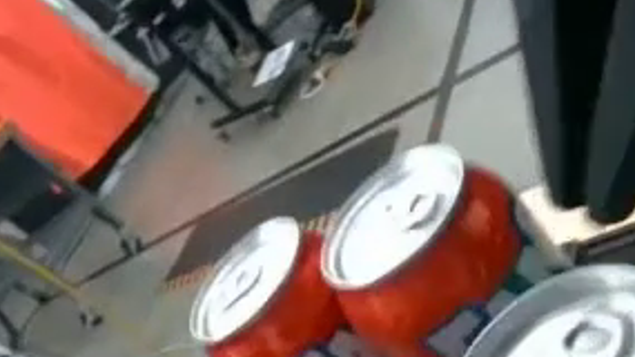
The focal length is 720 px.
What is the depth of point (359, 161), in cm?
297.9
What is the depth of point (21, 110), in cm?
454.9
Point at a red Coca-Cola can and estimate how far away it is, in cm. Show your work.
Position in the image: (431, 259)
Endpoints: (357, 334), (500, 180)
Size in the image = √((500 − 357)² + (334 − 180)²) = 210 px
Actual size ≈ 6.1 cm
Depth = focal length × actual size / size in the image = 720 × 6.1 / 210 = 20.9 cm
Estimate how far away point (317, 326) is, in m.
0.24
